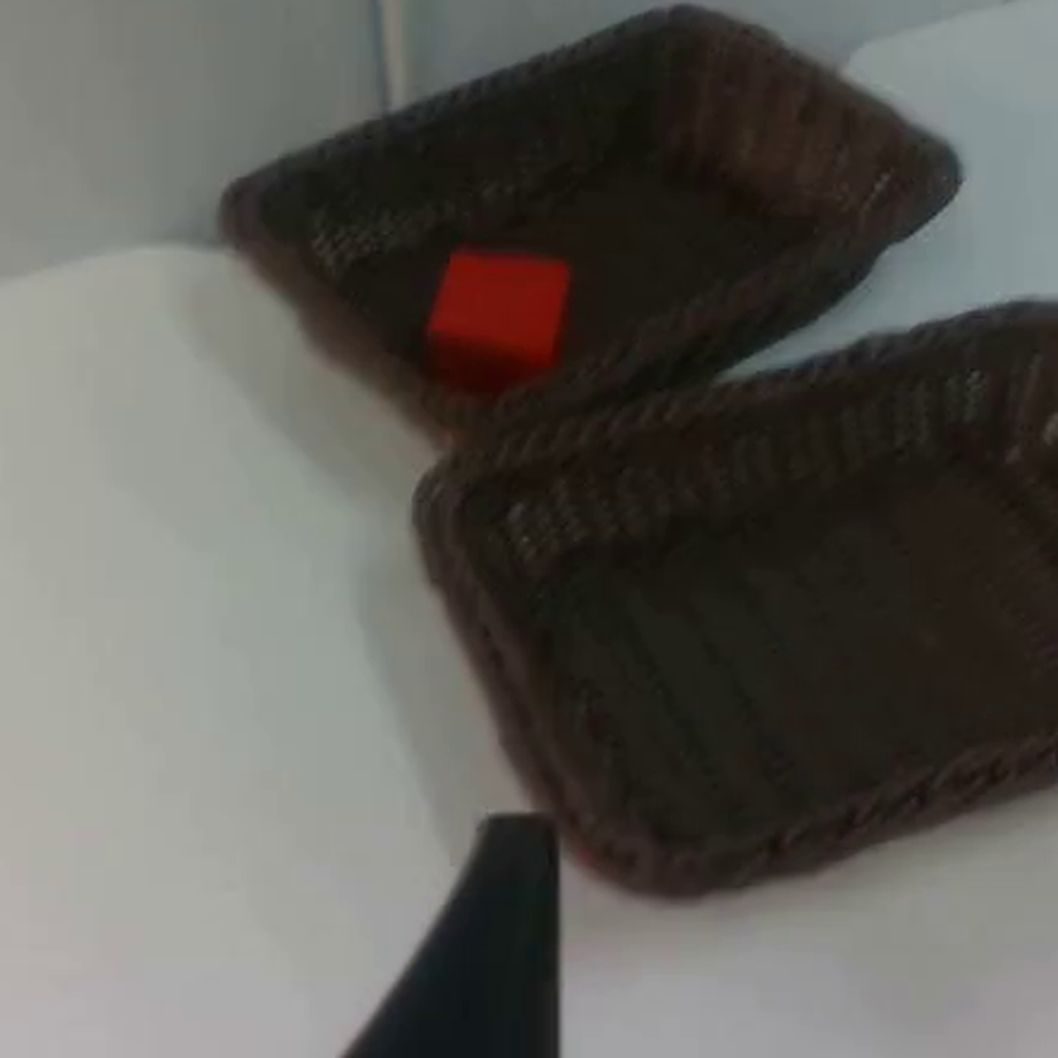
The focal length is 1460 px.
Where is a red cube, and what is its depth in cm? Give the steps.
Location: (496, 317)
Edge pixels: (431, 311), (558, 333)
Size in pixels = √((558 − 431)² + (333 − 311)²) = 129 px
True size ≈ 5.1 cm
Distance from the camera = focal length × true size ÷ size in pixels = 1460 × 5.1 ÷ 129 = 57.7 cm
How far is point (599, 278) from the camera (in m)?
0.671
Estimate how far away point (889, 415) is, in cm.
57.4
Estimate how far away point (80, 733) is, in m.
0.519
